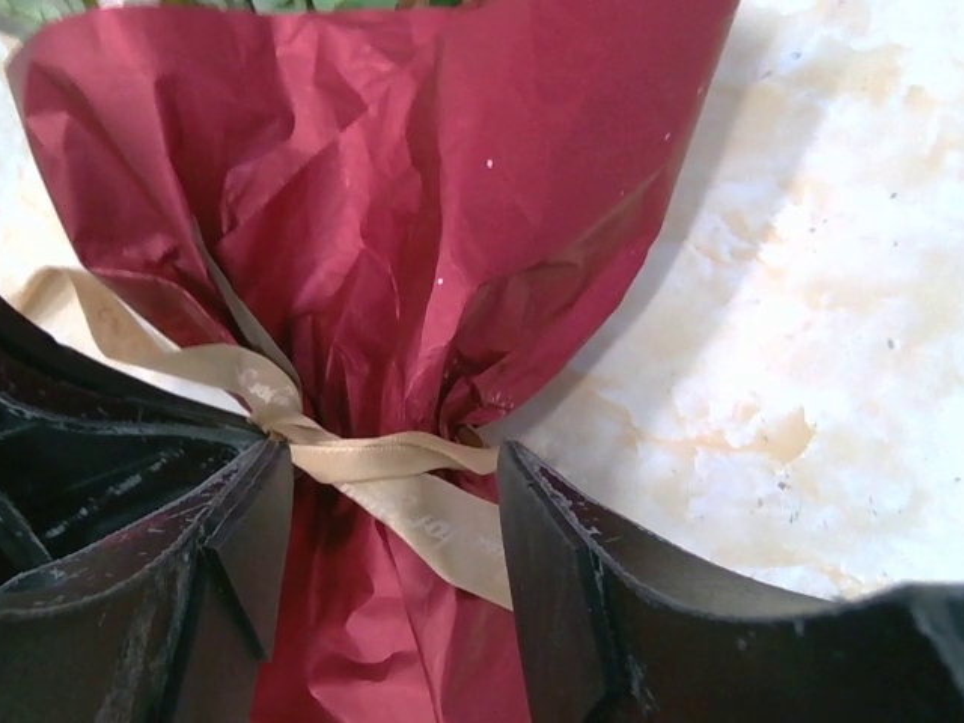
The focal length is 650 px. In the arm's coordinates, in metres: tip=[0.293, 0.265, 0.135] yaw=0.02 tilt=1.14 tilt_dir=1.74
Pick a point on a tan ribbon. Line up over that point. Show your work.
Tan ribbon: pixel (440, 518)
Where the gripper would land: (444, 473)
Gap right in the picture ~ -0.001 m
Gap up in the picture ~ -0.014 m
Picture right, in the arm's axes = (cos(yaw), sin(yaw)) = (cos(0.02), sin(0.02)) = (1.000, 0.020)
Picture up, in the arm's axes = (-sin(yaw), cos(yaw)) = (-0.020, 1.000)
Move = gap right * picture right + gap up * picture up = -0.001 * (1.000, 0.020) + (-0.014) * (-0.020, 1.000) = (-0.001, -0.014) m
Goal = tip + move = (0.293, 0.265) + (-0.001, -0.014) = (0.292, 0.251) m
Length of the move = sqrt((-0.001)**2 + (-0.014)**2) = 0.014 m
Lined up before moving (within 0.02 m)? 0.014 < 0.02, so yes
